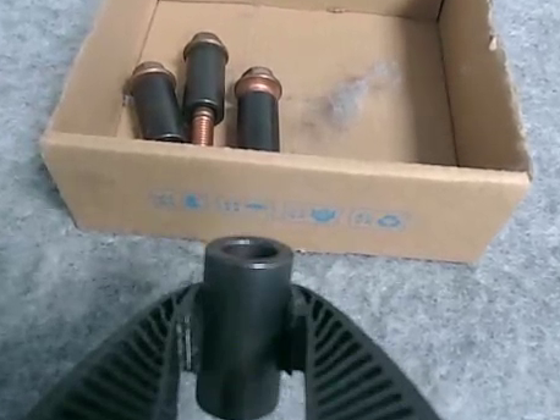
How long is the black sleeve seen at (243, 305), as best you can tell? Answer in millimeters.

Best guess, 40 millimeters.

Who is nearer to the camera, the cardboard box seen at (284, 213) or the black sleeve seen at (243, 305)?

The black sleeve, by the look of it.

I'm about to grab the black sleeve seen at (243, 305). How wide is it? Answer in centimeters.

Approximately 2.1 centimeters.

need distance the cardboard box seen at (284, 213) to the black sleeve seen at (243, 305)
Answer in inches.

I'd say 3.0 inches.

